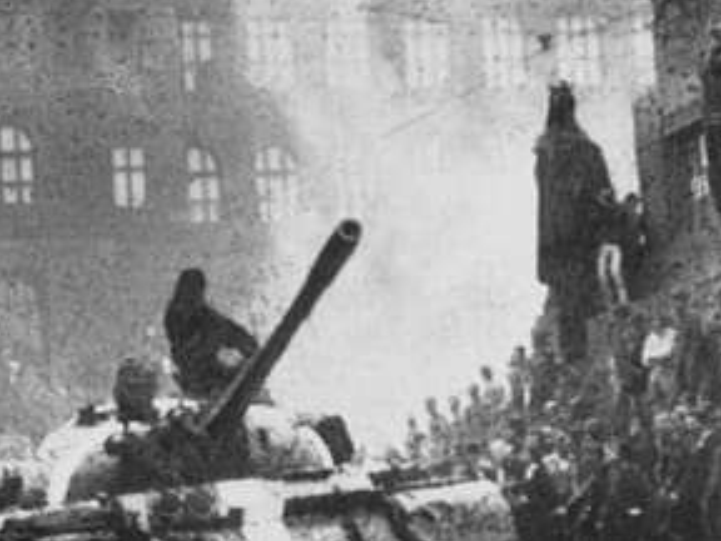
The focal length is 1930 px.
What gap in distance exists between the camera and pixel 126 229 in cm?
6128

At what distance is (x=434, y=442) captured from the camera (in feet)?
87.5

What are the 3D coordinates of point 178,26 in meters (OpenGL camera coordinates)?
(-5.97, 8.02, -63.48)

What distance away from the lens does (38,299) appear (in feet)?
194

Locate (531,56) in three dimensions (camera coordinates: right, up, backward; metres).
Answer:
(5.37, 6.71, -61.13)

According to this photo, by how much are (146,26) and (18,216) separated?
732 cm

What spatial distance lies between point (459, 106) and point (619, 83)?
5.94 m

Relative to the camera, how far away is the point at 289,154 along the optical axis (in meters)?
64.1

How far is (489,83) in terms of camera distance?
66.4 m

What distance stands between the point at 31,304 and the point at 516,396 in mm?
37052

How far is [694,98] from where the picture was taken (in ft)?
71.5

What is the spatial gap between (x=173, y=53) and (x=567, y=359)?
40.0m

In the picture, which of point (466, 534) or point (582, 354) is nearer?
point (466, 534)

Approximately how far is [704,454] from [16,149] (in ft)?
157

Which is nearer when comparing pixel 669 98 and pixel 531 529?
pixel 531 529

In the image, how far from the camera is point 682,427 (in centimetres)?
1660

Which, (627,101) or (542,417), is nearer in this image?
(542,417)

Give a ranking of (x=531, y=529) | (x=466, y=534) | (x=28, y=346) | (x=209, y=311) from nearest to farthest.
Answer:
(x=466, y=534), (x=209, y=311), (x=531, y=529), (x=28, y=346)

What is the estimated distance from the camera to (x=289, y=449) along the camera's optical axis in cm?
1368

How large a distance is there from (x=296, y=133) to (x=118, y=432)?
51068 mm

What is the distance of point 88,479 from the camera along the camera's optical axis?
13351 millimetres

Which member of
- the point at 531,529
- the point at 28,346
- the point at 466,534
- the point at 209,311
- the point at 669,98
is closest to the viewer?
the point at 466,534

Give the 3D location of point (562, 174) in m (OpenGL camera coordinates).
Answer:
(2.45, 1.17, -23.67)
